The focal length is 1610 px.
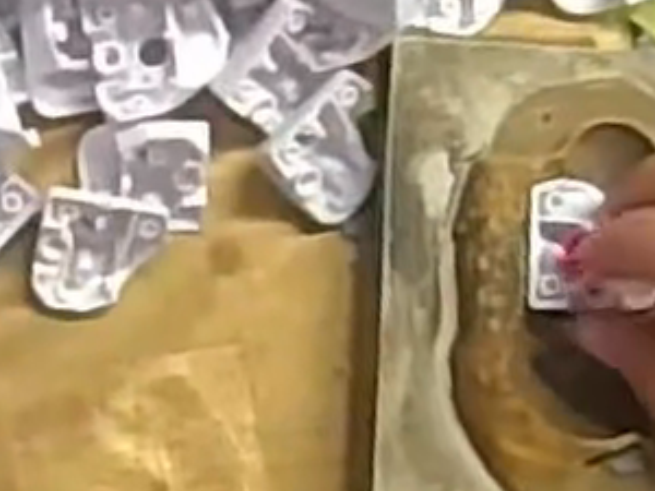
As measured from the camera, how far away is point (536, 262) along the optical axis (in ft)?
1.243

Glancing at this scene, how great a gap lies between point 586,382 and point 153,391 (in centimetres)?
10.5

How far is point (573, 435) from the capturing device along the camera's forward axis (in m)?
0.379

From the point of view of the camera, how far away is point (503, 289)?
0.376m

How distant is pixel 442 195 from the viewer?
0.385 metres

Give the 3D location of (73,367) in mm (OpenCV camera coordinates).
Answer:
(-62, 30, 389)

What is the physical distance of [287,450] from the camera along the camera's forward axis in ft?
1.306

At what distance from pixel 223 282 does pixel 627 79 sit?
0.110 m

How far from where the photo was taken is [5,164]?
15.31 inches

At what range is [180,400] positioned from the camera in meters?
0.395

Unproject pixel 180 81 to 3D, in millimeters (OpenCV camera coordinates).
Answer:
(-35, -39, 386)

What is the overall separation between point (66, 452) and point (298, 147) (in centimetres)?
9.3

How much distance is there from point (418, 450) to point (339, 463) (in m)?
0.030

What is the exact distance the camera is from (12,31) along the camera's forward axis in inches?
15.18

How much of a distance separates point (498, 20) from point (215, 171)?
8.2 cm

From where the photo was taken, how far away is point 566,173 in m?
0.385

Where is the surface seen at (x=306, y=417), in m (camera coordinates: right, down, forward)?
(-0.005, 0.043, 0.400)

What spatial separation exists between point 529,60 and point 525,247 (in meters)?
0.047
